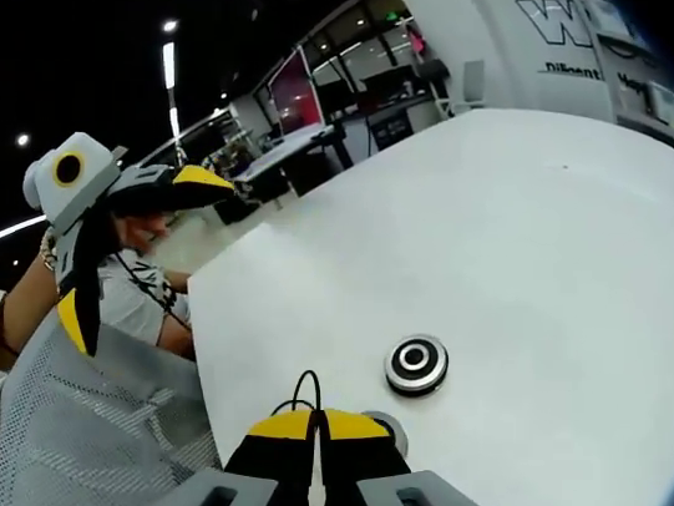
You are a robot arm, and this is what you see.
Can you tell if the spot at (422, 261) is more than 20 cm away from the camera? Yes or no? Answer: yes
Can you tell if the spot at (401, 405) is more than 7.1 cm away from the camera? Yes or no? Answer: yes
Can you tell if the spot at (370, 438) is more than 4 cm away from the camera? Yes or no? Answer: yes
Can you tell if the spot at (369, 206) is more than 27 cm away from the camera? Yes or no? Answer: yes
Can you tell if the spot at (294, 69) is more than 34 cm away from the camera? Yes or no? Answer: yes
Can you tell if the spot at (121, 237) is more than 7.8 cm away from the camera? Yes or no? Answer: yes
